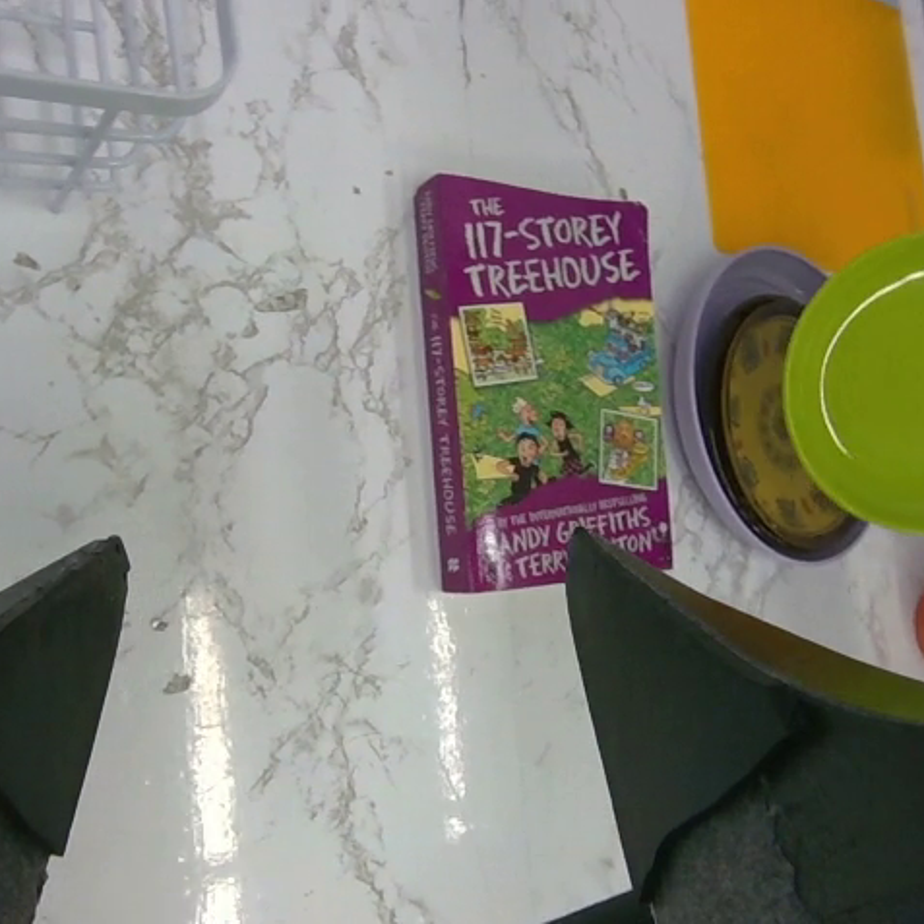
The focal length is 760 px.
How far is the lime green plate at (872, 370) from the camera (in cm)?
38.6
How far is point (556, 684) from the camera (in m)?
0.384
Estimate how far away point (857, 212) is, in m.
0.561
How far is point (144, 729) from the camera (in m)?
0.289
